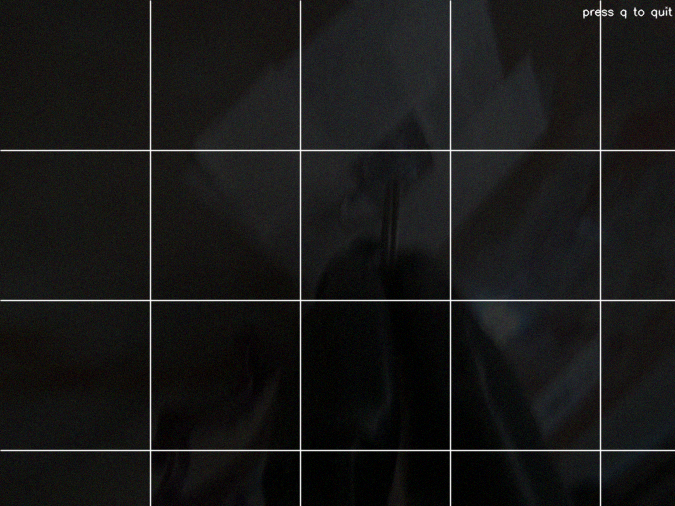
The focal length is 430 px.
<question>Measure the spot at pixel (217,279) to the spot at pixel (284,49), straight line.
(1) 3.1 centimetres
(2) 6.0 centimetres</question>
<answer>2</answer>
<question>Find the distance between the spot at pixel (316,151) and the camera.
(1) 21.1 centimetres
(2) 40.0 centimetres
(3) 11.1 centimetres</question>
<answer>3</answer>
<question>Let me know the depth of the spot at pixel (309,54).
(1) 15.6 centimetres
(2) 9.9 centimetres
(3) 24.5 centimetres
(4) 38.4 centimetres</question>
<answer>2</answer>
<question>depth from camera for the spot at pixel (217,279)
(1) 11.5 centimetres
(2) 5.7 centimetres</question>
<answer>1</answer>
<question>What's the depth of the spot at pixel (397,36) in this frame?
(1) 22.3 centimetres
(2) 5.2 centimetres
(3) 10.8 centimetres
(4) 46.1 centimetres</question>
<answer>3</answer>
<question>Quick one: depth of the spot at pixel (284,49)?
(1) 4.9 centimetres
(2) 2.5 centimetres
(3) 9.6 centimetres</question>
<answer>3</answer>
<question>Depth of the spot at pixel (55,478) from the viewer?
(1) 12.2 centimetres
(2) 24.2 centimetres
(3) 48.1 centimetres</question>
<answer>1</answer>
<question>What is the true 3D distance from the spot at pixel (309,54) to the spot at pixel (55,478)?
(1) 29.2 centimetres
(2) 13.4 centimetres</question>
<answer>2</answer>
